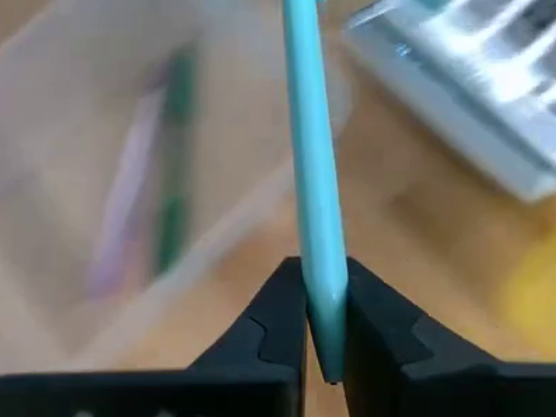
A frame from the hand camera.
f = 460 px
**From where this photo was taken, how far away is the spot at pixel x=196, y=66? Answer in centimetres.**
25.3cm.

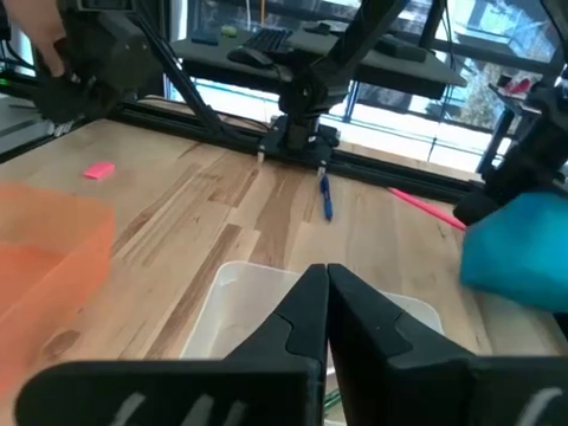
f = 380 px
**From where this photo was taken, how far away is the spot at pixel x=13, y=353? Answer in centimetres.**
26.3cm.

